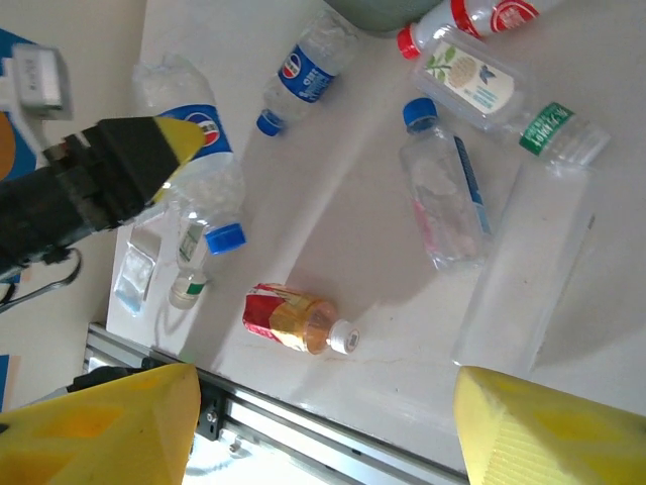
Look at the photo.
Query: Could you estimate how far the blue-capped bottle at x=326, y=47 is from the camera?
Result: 42.3 cm.
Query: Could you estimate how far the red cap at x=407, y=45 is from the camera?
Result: 39.3 cm.
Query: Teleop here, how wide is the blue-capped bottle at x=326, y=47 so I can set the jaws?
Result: 5.6 cm.
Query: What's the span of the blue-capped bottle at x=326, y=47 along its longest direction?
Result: 16.0 cm.
